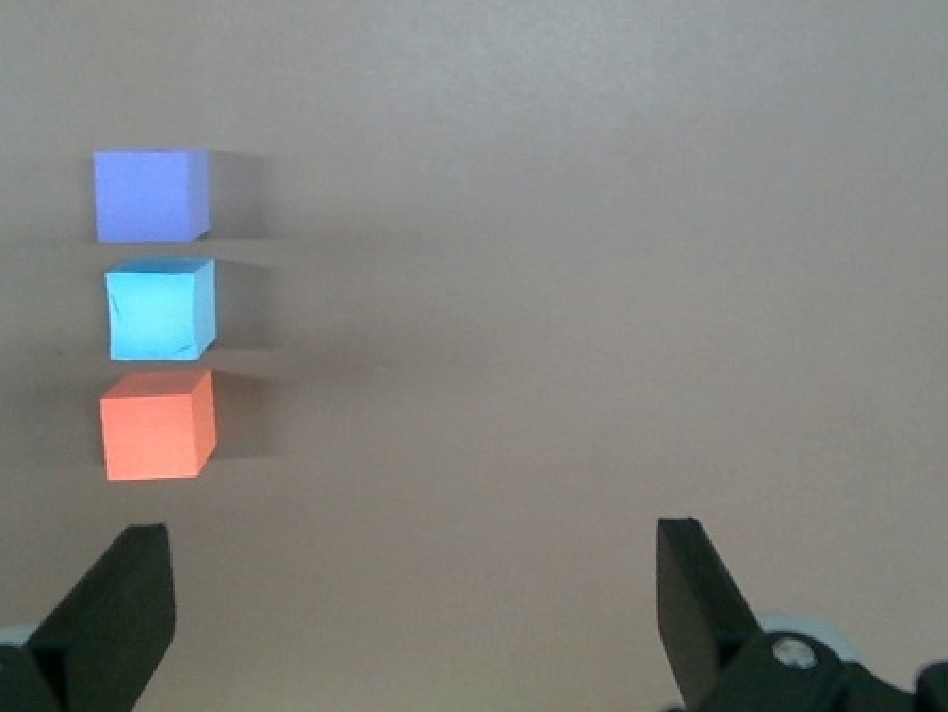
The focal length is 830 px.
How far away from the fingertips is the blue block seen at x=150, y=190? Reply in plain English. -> The gap from the gripper tips to the blue block seen at x=150, y=190 is around 43.7 centimeters.
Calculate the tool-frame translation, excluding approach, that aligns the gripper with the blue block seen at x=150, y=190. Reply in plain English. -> Aligning the claw with the blue block seen at x=150, y=190 in the gripper frame takes 19.6 centimeters left and 4.5 centimeters up.
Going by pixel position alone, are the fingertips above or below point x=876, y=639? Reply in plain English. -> The fingertips appear above point x=876, y=639 in the picture.
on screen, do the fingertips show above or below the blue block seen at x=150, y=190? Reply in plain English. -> In the image, the fingertips are below the blue block seen at x=150, y=190.
